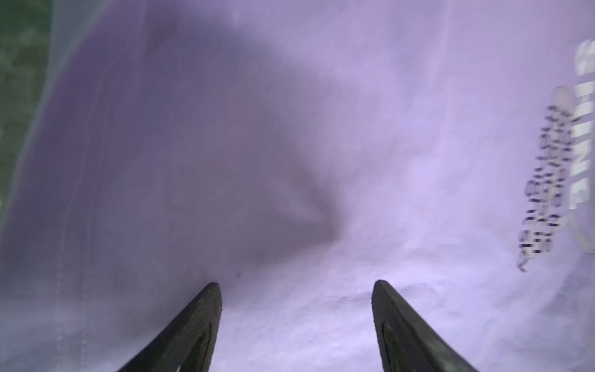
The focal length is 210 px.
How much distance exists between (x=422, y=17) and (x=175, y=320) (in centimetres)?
17.8

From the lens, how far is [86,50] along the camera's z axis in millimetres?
72

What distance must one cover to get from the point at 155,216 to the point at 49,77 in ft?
0.183

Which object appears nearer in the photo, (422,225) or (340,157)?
(340,157)

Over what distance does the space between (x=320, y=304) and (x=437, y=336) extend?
6.8cm

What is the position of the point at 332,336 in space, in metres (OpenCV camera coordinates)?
(0.020, 0.082, 0.126)

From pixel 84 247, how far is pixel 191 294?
0.143 ft

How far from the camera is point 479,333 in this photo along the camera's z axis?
175mm

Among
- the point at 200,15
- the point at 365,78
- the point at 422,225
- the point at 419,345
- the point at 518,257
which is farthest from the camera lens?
the point at 518,257

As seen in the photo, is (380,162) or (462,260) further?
(462,260)

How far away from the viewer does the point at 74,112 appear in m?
0.074

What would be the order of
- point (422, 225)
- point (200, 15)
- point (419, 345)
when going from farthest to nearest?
1. point (422, 225)
2. point (200, 15)
3. point (419, 345)

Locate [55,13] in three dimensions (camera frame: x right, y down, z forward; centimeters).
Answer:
(-8.2, -5.4, 6.8)

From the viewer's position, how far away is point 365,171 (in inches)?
4.57

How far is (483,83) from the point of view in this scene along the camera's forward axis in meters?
0.138

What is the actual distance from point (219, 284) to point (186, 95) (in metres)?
0.079

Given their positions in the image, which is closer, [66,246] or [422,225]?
[66,246]

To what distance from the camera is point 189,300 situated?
96 mm

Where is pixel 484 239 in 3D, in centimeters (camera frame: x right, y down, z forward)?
(14.1, 3.8, 16.0)

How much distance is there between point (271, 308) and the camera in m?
0.111

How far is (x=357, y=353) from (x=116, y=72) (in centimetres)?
18.1

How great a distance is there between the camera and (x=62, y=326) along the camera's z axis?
0.082 meters

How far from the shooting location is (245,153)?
9.5 centimetres
